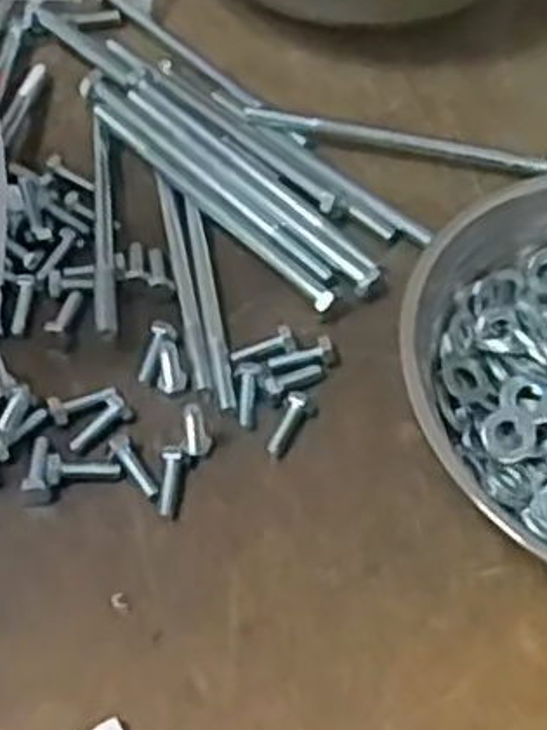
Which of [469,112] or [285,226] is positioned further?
[469,112]

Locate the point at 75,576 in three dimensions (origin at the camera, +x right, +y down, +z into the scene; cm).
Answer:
(-8.0, 8.6, 44.4)

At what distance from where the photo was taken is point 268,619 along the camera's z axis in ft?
1.414

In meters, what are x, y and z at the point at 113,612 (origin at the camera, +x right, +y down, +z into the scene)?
(-0.064, 0.099, 0.434)

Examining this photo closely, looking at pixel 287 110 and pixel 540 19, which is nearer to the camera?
pixel 287 110

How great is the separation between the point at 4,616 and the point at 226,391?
0.442ft

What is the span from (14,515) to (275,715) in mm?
140

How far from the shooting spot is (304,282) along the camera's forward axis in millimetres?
522

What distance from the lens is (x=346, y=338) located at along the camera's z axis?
52.1cm

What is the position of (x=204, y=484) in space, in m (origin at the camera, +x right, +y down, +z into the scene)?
(-0.030, 0.051, 0.467)

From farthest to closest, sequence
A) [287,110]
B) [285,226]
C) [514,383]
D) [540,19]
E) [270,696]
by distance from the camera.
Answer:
[540,19], [287,110], [285,226], [514,383], [270,696]

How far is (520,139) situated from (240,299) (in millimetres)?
192

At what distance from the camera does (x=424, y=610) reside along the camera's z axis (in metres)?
0.432

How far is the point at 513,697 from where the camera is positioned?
411mm

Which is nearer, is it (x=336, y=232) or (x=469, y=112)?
(x=336, y=232)

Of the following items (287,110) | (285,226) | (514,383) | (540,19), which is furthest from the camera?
(540,19)

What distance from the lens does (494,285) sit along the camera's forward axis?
0.502 m

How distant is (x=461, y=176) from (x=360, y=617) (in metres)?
0.270

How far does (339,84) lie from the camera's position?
63.5 cm

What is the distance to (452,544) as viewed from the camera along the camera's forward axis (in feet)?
1.480

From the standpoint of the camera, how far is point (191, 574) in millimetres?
442

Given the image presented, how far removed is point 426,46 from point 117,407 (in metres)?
0.331

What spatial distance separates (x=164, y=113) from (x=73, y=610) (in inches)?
10.71
